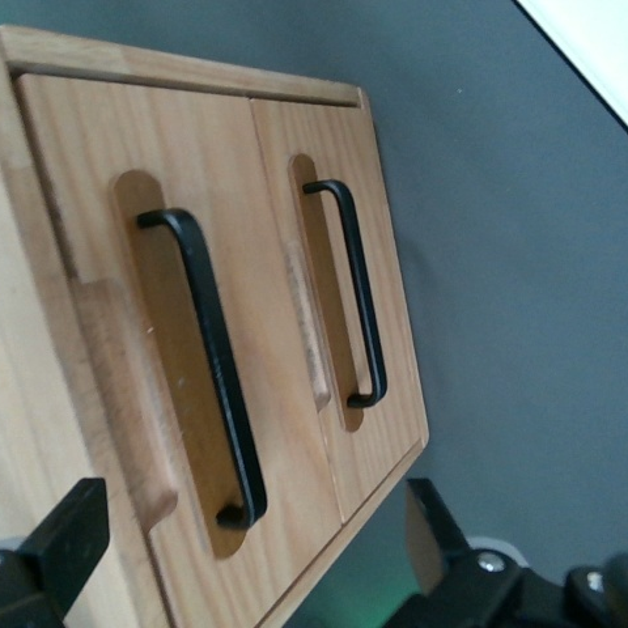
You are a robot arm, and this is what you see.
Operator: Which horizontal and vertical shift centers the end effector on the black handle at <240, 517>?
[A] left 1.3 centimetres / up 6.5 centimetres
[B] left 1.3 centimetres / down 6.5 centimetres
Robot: [B]
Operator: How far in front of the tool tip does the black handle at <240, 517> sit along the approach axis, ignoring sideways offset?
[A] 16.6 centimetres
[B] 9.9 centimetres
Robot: [B]
